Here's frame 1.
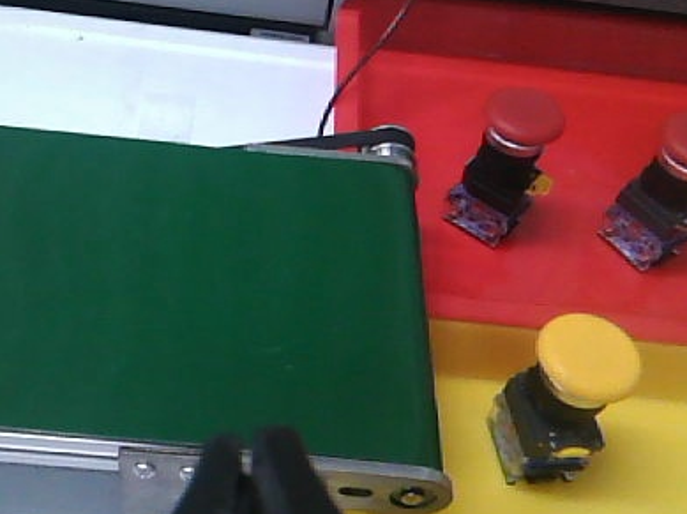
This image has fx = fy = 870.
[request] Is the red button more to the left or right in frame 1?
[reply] right
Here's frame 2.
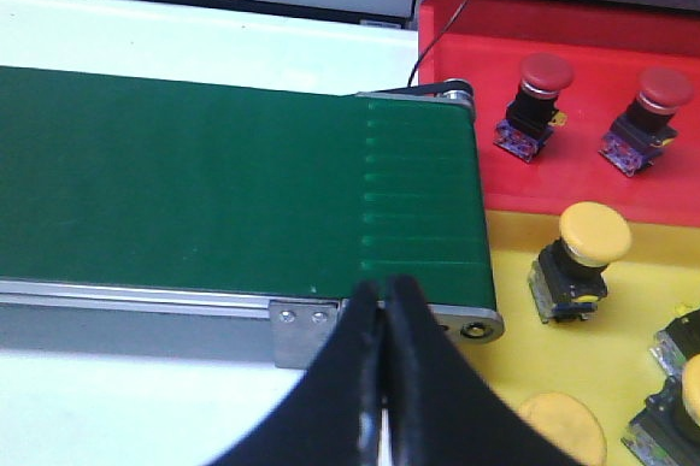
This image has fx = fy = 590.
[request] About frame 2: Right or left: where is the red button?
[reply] right
